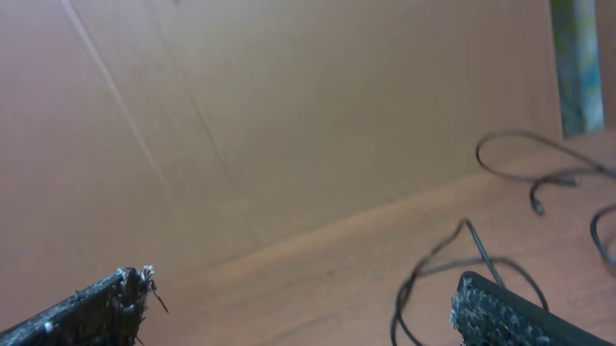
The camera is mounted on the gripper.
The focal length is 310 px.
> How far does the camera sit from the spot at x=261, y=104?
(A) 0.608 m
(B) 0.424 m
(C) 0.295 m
(A)
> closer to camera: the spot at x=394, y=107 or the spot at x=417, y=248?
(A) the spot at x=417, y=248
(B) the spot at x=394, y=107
(A)
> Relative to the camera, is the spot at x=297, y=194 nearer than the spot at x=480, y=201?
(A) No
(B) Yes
(A)
